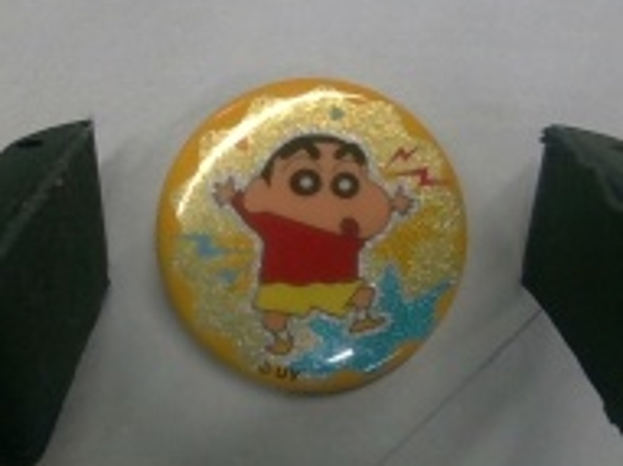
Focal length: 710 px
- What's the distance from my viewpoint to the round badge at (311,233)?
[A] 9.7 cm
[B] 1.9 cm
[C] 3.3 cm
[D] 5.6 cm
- A
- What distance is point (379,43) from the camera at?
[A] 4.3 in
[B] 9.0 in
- A
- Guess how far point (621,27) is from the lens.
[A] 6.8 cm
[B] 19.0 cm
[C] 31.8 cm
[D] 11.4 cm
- D
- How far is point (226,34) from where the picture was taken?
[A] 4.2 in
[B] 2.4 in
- A
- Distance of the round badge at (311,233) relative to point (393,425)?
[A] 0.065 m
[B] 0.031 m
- B
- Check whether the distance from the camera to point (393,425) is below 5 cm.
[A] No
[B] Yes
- A
